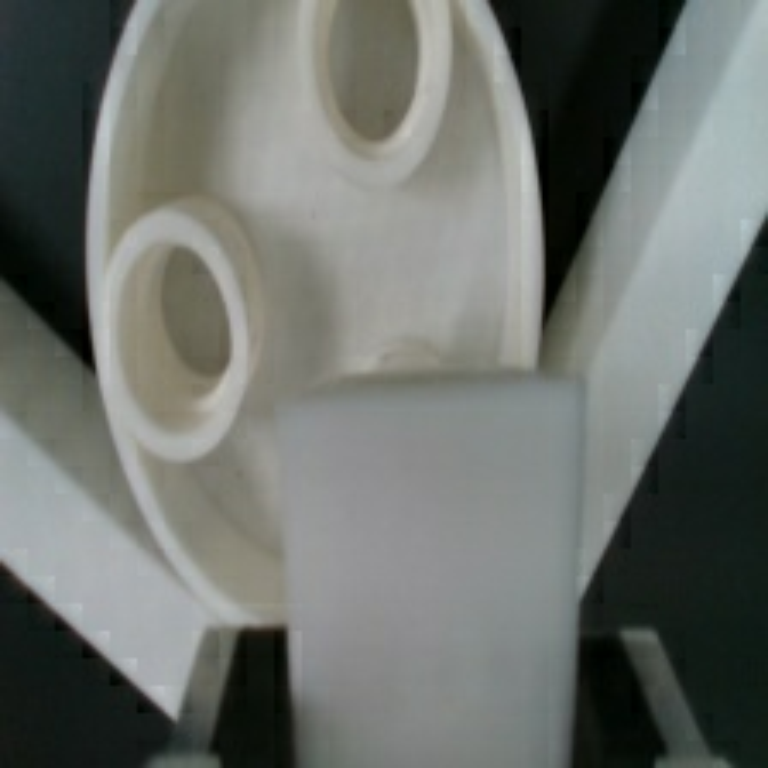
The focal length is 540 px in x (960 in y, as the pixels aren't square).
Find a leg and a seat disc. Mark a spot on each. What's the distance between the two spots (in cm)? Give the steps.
Leg: pixel (430, 550), depth ~ 6.6 cm
Seat disc: pixel (265, 413), depth ~ 14.2 cm
Difference across the image ~ 3.8 cm
Depth difference = 14.2 - 6.6 = 7.6 cm
Total distance = sqrt(difference across the image**2 + depth difference**2) = sqrt(3.8**2 + 7.6**2) = 8.5 cm
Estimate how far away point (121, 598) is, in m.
0.129
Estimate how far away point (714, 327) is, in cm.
15.1
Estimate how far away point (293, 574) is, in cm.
6.8
